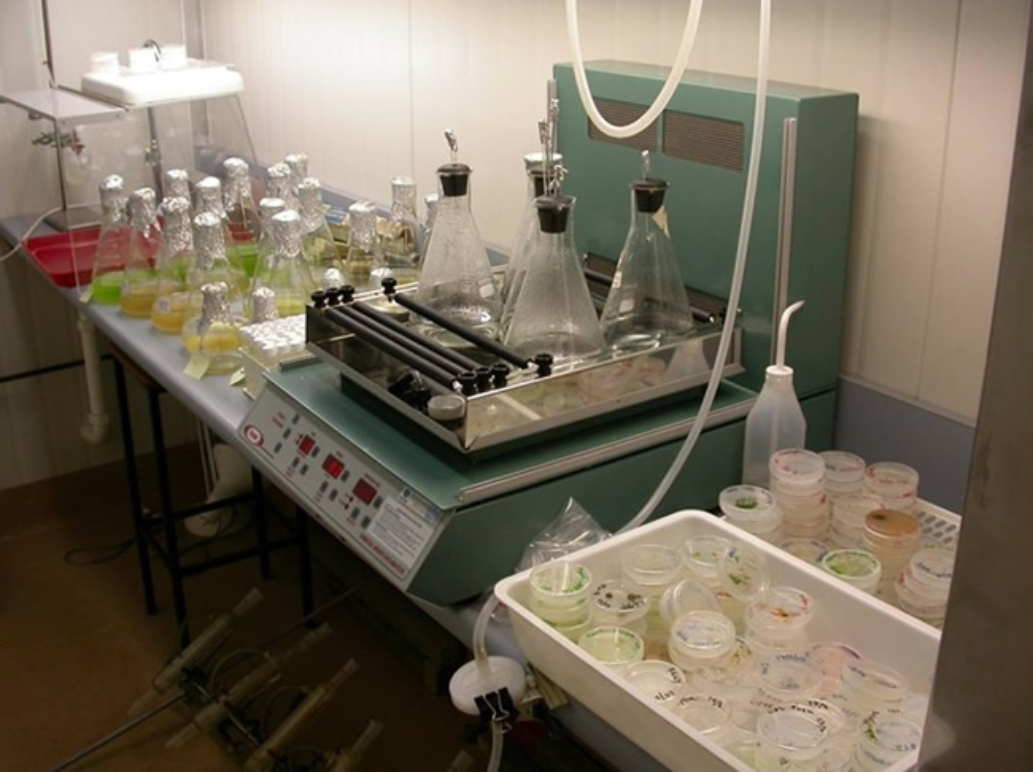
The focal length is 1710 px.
Question: the plastic petri dish seen at (793, 733), width
In meters, please.
Answer: 0.06

Question: Does a 0.03 metres opening suffice to grasp the white plastic container lid seen at (701, 637) across its width? Answer yes or no.
Answer: no

Question: How far does the plastic petri dish seen at (793, 733) lie from the point of view of this shot (meters)?
Answer: 1.48

Question: i need the depth for the erlenmeyer flask seen at (525, 235)
In meters, please.
Answer: 2.01

